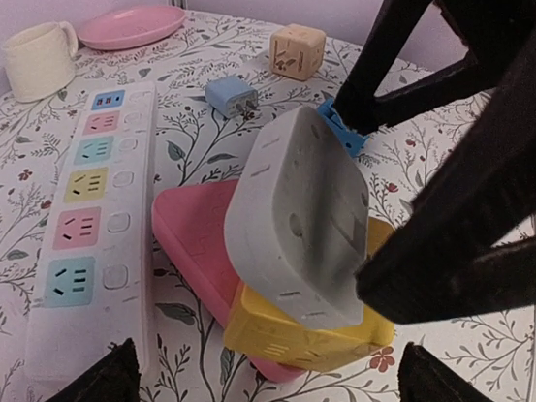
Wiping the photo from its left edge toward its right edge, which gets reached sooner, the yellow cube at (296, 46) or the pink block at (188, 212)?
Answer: the pink block
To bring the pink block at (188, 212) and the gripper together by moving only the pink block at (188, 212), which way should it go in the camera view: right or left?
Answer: right
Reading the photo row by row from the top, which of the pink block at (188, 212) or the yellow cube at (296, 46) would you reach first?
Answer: the yellow cube
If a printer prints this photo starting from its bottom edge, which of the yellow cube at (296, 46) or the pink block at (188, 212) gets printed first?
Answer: the pink block
